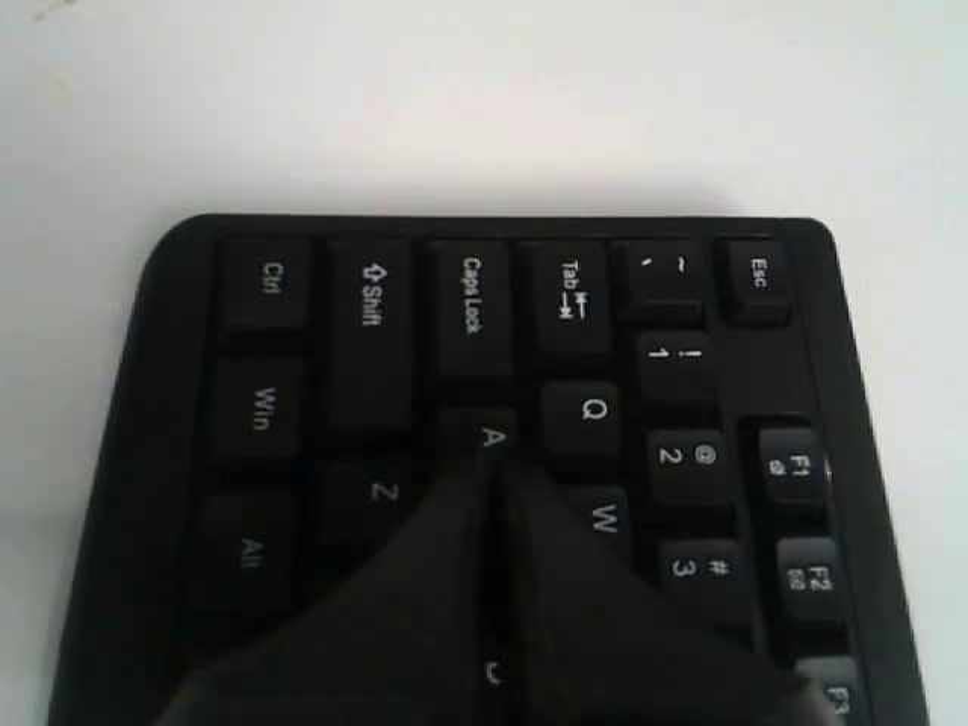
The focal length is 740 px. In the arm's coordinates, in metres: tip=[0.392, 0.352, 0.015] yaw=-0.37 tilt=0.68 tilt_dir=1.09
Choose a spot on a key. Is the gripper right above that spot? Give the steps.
Key: at (487, 431)
Going straight down, the gripper lands at: (475, 547)
Gap right in the image ≈ 0.000 m
Gap up in the image ≈ 0.019 m
Image right, in the arm's axes = (cos(yaw), sin(yaw)) = (cos(-0.37), sin(-0.37)) = (0.932, -0.362)
Image up, in the arm's axes = (-sin(yaw), cos(yaw)) = (0.362, 0.932)
Move = gap right * image right + gap up * image up = 0.000 * (0.932, -0.362) + 0.019 * (0.362, 0.932) = (0.007, 0.018) m
Goal = tip + move = (0.392, 0.352) + (0.007, 0.018) = (0.399, 0.370) m
Distance to move = sqrt(0.007^2 + 0.018^2) = 0.019 m
Lined up (within 0.02 m)? 0.019 < 0.02, so yes
